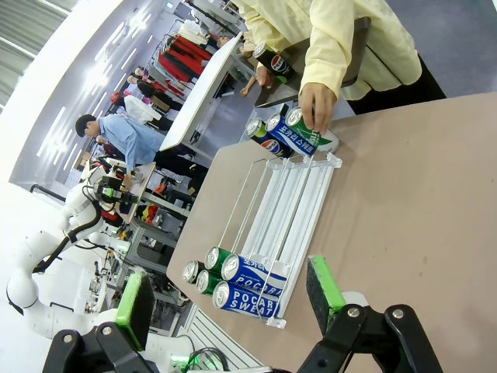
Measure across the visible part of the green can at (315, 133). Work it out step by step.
Actual span ≈ 13.8 cm
Edge pixels: (288, 112), (336, 150)
Span in the image = √((336 − 288)² + (150 − 112)²) = 61 px
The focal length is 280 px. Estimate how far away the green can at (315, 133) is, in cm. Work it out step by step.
Distance from the camera = focal length × actual span ÷ span in the image = 280 × 13.8 ÷ 61 = 63.3 cm
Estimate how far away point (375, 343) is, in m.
0.088
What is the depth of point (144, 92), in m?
3.910
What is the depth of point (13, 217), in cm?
256.4
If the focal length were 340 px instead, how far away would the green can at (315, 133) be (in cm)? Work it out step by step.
Distance from the camera = focal length × actual span ÷ span in the image = 340 × 13.8 ÷ 61 = 76.9 cm
